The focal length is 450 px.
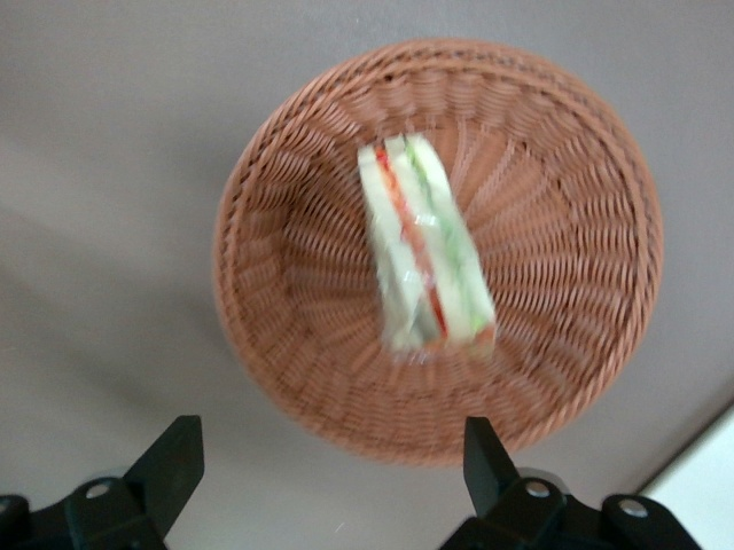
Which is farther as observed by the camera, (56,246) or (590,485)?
(590,485)

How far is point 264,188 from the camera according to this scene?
0.978 feet

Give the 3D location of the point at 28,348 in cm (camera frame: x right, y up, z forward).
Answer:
(-30.6, -6.1, 39.5)

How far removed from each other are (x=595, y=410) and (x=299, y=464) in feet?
0.889

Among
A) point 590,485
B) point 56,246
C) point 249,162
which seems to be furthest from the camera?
point 590,485

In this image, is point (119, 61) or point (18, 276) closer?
point (119, 61)

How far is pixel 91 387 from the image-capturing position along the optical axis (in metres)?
0.405

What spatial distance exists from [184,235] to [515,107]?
0.856ft

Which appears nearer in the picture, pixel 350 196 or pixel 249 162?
pixel 249 162

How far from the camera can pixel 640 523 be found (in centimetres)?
9.0

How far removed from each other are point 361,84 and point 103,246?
0.249m

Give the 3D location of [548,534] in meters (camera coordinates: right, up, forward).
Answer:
(0.037, -0.052, 0.091)

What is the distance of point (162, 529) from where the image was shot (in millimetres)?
121

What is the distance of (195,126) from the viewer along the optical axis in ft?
1.065

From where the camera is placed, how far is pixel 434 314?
0.221 m

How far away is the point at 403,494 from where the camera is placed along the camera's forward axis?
1.390 ft

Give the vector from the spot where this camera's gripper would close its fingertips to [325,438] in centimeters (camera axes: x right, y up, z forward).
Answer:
(-2.2, -6.7, 17.2)

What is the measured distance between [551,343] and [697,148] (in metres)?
0.170

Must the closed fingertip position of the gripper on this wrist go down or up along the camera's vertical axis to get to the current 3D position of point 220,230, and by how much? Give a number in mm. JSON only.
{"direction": "up", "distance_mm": 85}

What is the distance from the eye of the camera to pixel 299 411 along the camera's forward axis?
33.4cm

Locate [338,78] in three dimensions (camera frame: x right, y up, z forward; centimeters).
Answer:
(-1.8, 12.0, 26.2)

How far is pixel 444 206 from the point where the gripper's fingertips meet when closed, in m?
0.143

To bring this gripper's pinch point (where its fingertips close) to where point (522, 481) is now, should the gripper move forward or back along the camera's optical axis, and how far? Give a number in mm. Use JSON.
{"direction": "back", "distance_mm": 57}

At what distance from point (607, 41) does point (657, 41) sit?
3.2cm

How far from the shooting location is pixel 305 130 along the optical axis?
0.920 feet

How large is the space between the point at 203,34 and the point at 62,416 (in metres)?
0.364

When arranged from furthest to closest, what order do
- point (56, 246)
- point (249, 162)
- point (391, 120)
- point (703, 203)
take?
point (56, 246), point (703, 203), point (391, 120), point (249, 162)
